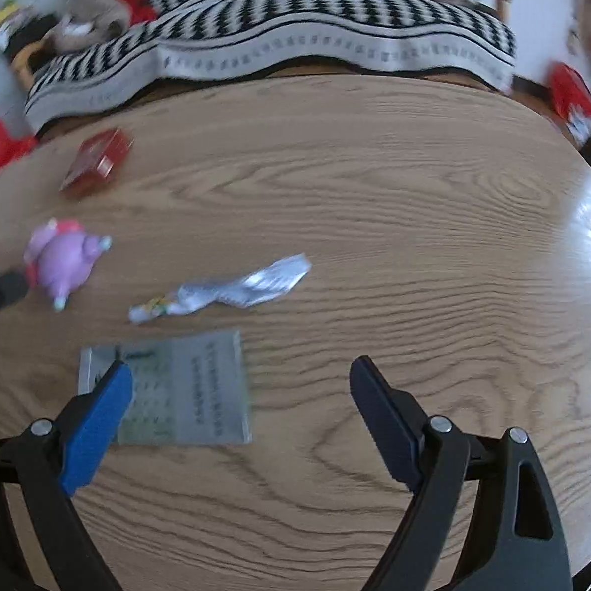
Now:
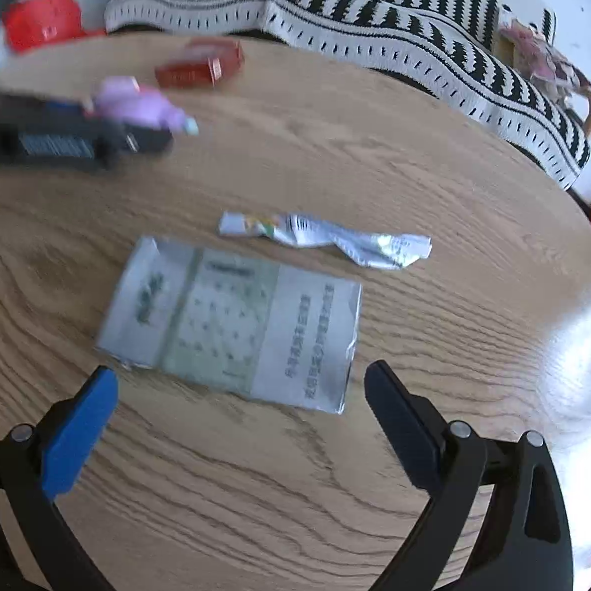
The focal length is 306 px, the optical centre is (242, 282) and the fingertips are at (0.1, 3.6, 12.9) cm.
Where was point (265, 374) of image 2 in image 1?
[183, 426]
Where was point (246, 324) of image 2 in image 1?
[161, 393]
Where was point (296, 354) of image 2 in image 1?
[199, 406]
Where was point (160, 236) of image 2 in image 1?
[93, 344]
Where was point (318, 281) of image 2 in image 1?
[202, 341]
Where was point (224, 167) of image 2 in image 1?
[129, 262]
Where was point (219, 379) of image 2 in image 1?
[153, 438]
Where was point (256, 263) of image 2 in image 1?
[156, 343]
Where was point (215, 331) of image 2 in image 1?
[142, 405]
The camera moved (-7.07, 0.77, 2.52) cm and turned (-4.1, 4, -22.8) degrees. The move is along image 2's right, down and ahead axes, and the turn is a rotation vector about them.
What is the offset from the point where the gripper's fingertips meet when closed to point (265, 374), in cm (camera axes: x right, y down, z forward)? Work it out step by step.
Match in image 1: (183, 426)
Lens distortion: too large to triangulate
Depth by eye ≈ 11.2 cm
Right of the camera = (x - centre x) · depth / focal length = (265 - 242) · 11.2 / 306 = 0.8 cm
Down from the camera = (y - centre y) · depth / focal length = (374 - 282) · 11.2 / 306 = 3.4 cm
From the fingertips = (right, down, depth) - fingertips = (0.8, 3.4, 11.2) - (0.1, 3.6, 12.9) = (0.7, -0.2, -1.7) cm
Between the fingers? yes
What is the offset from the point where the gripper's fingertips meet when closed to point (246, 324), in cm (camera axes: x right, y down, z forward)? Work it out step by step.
Match in image 1: (161, 393)
Lens distortion: too large to triangulate
Depth by eye ≈ 12.0 cm
Right of the camera = (x - centre x) · depth / focal length = (246 - 242) · 12.0 / 306 = 0.2 cm
Down from the camera = (y - centre y) · depth / focal length = (324 - 282) · 12.0 / 306 = 1.6 cm
From the fingertips = (right, down, depth) - fingertips = (0.2, 1.6, 12.0) - (0.1, 3.6, 12.9) = (0.1, -2.0, -0.9) cm
Between the fingers? no
